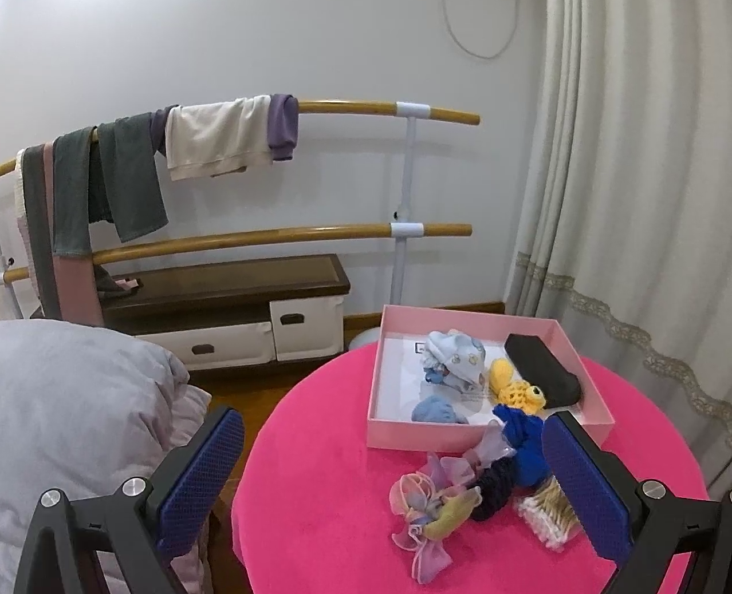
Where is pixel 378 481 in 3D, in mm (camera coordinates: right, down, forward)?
(12, 214, 381)

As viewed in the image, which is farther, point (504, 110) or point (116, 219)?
point (504, 110)

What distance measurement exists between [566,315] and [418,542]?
67.50 inches

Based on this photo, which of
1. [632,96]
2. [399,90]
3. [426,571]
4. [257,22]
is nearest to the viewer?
[426,571]

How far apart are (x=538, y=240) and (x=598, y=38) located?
1141 millimetres

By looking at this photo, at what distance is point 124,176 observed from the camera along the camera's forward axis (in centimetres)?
122.0

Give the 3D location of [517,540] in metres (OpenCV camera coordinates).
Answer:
(0.159, 0.265, 0.302)

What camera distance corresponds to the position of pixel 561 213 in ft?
5.226

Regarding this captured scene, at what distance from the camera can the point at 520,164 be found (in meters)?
1.949

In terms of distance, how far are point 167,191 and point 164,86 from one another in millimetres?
536

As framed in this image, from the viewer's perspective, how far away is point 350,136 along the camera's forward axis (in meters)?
1.679

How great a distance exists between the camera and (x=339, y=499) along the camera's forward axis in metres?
0.358

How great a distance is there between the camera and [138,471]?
1.502 feet

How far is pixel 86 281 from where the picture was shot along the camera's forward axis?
132.6 centimetres

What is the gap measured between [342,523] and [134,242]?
1.643 m

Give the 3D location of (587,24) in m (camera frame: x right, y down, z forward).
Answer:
(0.956, -1.254, 1.048)

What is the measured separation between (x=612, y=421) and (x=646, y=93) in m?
1.391

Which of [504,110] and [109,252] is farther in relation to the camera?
[504,110]

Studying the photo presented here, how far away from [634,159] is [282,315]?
5.702ft

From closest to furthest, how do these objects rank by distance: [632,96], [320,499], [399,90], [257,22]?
[320,499]
[632,96]
[257,22]
[399,90]

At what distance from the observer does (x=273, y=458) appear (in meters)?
0.398

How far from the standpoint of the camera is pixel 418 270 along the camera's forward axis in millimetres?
2186

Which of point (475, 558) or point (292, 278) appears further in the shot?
point (292, 278)
